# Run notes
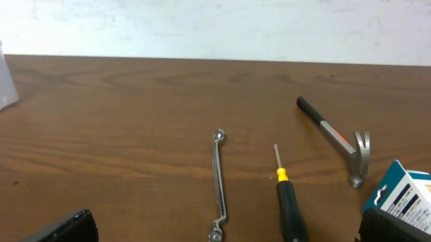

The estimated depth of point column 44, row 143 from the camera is 0.38 m.
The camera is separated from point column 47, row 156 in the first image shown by 0.36 m.
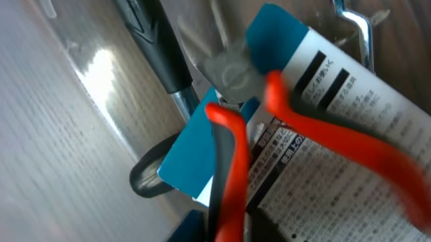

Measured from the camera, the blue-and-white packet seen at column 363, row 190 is 0.11 m away.
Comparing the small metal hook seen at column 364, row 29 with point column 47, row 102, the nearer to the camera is the small metal hook seen at column 364, row 29.
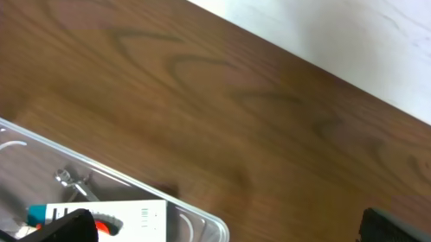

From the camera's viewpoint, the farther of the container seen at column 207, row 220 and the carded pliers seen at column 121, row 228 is the container.
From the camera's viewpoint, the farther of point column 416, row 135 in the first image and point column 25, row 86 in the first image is point column 25, row 86 in the first image.
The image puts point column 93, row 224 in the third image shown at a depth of 0.10 m.
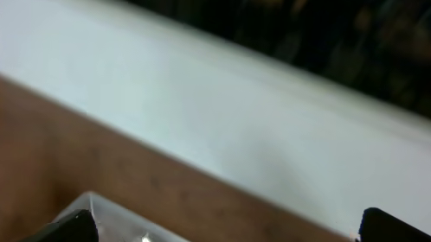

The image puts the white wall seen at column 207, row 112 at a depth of 0.71 m.
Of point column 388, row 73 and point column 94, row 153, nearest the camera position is point column 388, row 73.
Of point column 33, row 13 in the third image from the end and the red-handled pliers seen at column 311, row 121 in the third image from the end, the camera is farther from point column 33, row 13 in the third image from the end.
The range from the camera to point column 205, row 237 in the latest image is 0.68 m.
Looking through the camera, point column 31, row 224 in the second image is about 0.18 m away.
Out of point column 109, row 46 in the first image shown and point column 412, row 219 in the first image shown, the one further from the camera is point column 109, row 46 in the first image shown.
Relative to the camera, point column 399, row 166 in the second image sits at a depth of 0.10 m.
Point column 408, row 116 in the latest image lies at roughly 0.55 m from the camera.
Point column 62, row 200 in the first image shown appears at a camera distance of 0.30 m.
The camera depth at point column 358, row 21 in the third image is 0.33 m.
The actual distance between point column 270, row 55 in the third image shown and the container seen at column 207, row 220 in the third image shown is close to 0.26 m.
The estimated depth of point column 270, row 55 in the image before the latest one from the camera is 0.44 m.
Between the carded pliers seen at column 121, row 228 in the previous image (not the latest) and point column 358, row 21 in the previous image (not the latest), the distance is 0.36 m.
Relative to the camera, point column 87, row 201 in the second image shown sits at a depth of 0.17 m.
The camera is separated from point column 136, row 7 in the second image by 0.10 m.
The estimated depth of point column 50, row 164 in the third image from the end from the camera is 0.17 m.
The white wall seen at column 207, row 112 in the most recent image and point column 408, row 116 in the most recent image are 0.44 m apart.
